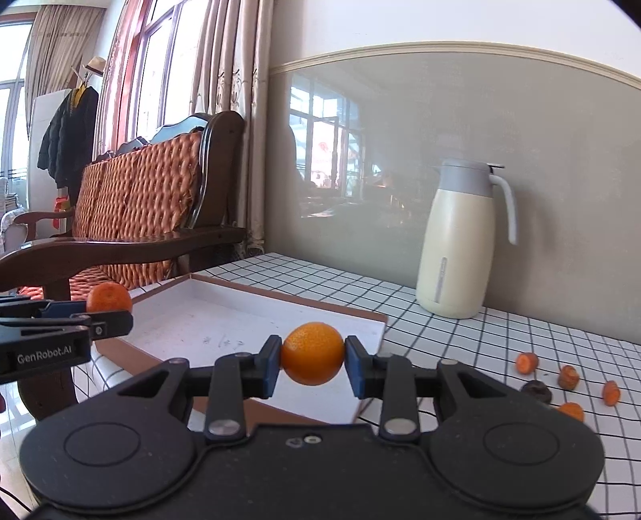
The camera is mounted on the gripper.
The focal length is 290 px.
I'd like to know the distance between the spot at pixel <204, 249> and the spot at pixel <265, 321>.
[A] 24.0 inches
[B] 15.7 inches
[B] 15.7 inches
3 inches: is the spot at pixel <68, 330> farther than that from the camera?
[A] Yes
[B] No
[A] Yes
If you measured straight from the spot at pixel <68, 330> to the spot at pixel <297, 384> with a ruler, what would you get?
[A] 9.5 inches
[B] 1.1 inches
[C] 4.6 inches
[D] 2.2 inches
[A] 9.5 inches
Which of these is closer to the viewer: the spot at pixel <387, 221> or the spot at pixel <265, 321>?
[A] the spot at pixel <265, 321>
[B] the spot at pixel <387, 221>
[A] the spot at pixel <265, 321>
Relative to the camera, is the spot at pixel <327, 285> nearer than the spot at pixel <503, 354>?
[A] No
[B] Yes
[A] No
